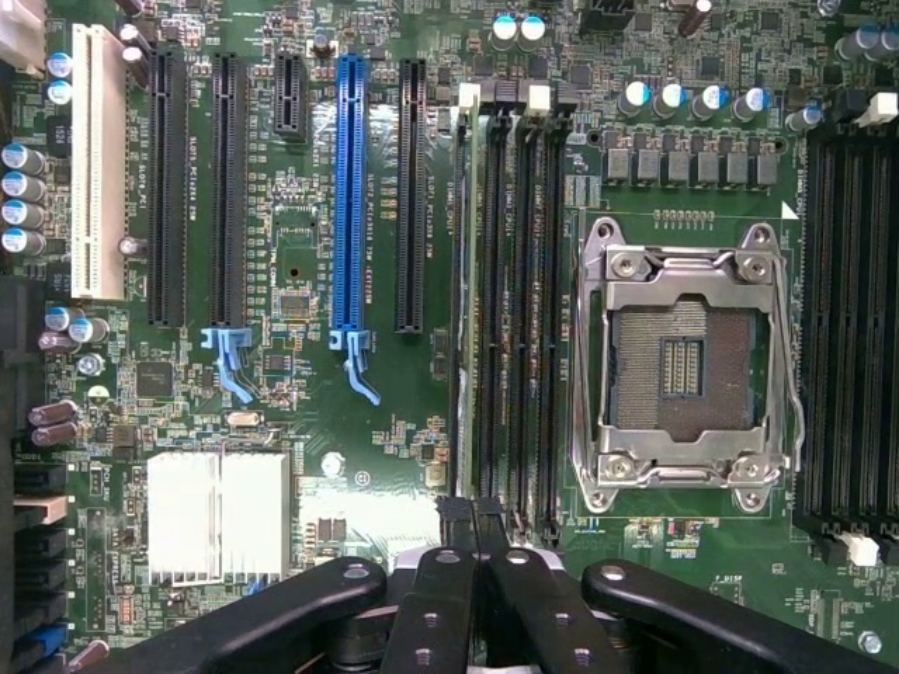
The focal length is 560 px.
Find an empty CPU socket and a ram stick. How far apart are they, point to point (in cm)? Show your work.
Empty CPU socket: pixel (683, 362), depth: about 19.2 cm
Ram stick: pixel (469, 296), depth: about 16.1 cm
Difference across the image: about 7.8 cm
Depth difference = 19.2 - 16.1 = 3.1 cm
Distance = sqrt(difference across the image^2 + depth difference^2) = sqrt(7.8^2 + 3.1^2) = 8.4 cm
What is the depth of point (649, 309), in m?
0.19
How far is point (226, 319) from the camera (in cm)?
18.2
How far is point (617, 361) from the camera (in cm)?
19.1
